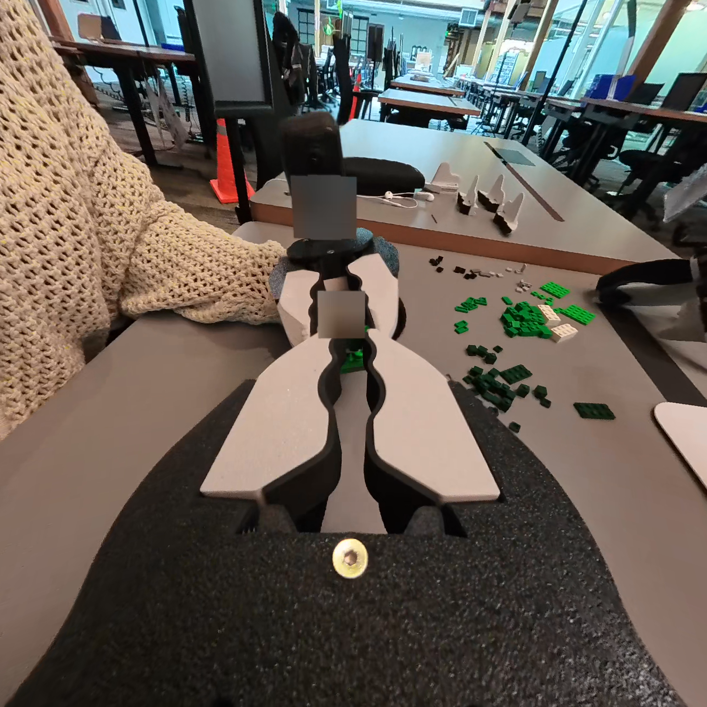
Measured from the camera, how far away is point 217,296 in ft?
1.023

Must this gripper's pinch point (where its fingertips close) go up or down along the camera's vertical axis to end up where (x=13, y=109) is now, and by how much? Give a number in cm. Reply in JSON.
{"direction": "up", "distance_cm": 15.9}

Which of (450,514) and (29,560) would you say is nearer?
(450,514)

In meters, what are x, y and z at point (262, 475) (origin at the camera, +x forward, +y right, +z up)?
(0.066, -0.020, -0.027)

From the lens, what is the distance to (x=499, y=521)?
0.058m

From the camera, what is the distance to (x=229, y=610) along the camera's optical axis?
1.72 inches

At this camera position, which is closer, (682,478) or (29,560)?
(29,560)

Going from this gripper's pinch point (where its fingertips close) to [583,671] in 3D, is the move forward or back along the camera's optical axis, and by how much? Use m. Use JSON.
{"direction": "back", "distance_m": 0.105}

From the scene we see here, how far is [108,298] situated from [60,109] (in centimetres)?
16.4

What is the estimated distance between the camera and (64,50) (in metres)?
2.402

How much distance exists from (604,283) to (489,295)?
164 mm

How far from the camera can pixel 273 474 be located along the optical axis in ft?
0.218

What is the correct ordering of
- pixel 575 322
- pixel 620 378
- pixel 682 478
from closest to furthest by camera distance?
pixel 682 478, pixel 620 378, pixel 575 322

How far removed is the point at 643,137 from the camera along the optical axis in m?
3.469

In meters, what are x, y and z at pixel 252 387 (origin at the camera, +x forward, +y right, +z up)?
(0.092, -0.031, -0.011)

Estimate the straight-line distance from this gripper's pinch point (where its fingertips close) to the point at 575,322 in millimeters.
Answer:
389

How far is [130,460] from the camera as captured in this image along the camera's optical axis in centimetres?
21.6

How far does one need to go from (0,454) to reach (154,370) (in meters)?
0.108

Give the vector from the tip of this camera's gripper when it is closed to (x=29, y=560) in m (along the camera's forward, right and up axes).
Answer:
(0.027, -0.187, -0.129)

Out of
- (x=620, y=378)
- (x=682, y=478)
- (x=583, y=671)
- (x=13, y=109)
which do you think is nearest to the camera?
(x=583, y=671)

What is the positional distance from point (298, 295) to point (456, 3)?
743.7cm

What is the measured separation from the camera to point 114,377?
266mm

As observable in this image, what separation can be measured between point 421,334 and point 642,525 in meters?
0.236

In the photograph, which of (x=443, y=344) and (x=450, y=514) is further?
(x=443, y=344)

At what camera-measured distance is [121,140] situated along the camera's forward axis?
317.5cm

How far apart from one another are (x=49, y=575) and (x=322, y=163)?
305 mm

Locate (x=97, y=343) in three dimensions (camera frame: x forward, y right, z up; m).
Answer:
(0.307, -0.265, 0.011)
